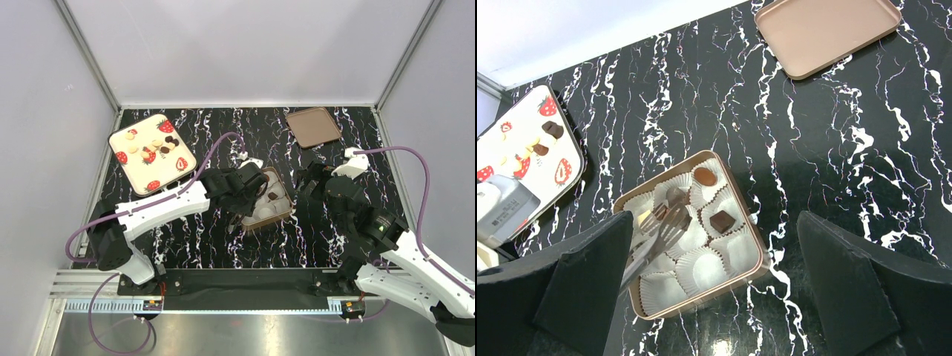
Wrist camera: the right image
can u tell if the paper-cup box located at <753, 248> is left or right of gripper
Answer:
Relative to my fingers, the paper-cup box located at <753, 248> is on my right.
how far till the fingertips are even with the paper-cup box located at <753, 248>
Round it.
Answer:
The forward offset of the paper-cup box located at <753, 248> from the gripper's fingertips along the gripper's pointing direction is 0.10 m.
